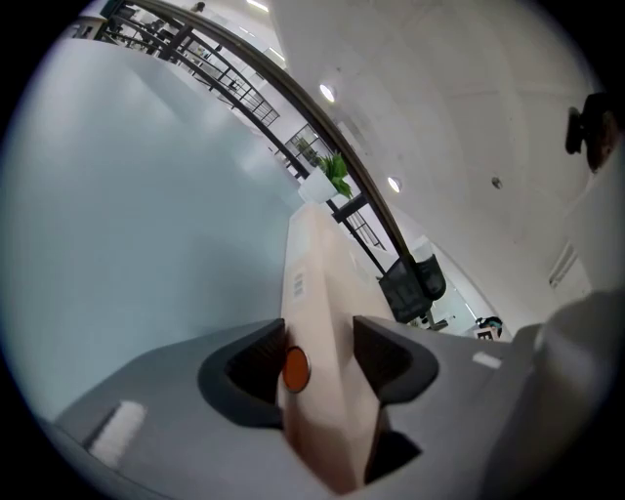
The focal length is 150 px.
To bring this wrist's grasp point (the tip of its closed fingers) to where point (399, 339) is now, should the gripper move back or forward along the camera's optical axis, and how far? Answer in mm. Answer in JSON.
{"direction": "back", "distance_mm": 55}

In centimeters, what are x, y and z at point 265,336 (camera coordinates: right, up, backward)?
(-2.7, -4.8, -6.9)

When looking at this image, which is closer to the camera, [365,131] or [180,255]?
[180,255]

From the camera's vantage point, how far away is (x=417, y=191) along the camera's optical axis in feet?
13.927

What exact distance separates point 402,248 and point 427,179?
4.279 metres

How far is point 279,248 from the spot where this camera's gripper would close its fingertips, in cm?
11.1

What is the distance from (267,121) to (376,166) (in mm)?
4827

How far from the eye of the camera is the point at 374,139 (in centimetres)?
419.4

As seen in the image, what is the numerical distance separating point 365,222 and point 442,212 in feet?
8.657

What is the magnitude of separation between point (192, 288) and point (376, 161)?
664.8 centimetres

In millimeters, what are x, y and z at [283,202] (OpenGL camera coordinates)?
(-66, 92, -295)

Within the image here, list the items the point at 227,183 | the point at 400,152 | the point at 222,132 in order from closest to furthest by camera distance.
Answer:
the point at 227,183, the point at 222,132, the point at 400,152

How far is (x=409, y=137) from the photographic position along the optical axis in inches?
115.06

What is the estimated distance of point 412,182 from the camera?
4167mm

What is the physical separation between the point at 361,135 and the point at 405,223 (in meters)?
3.654

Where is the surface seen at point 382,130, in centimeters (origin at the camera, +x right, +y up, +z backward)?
(205.2, 357.2, -356.2)

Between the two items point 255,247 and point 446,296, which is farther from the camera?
point 446,296

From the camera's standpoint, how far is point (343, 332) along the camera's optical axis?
91 millimetres

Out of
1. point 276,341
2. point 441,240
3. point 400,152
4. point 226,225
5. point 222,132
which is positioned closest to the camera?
point 276,341

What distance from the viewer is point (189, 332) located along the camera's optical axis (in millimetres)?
64

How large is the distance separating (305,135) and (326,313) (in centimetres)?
697.9

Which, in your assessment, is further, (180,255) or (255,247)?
(255,247)

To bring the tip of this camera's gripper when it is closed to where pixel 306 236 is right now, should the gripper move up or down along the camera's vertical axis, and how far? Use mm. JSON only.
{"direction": "up", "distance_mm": 66}

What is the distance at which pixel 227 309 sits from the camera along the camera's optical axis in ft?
0.304

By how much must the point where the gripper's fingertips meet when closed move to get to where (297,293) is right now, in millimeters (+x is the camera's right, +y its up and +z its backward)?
(-23, 15, -6)

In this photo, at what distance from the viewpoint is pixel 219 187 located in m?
0.155

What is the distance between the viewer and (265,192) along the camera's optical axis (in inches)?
9.90
